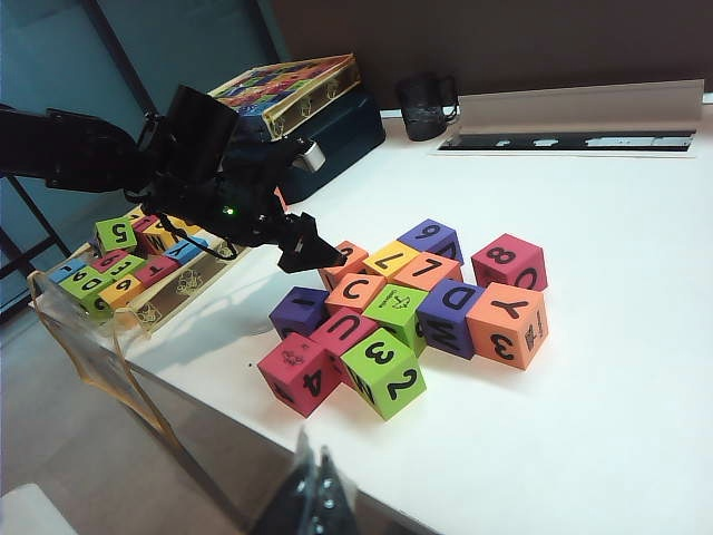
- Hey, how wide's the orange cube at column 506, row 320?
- 0.075 meters
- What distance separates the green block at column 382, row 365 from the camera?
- 0.441 meters
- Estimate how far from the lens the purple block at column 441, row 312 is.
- 0.470 meters
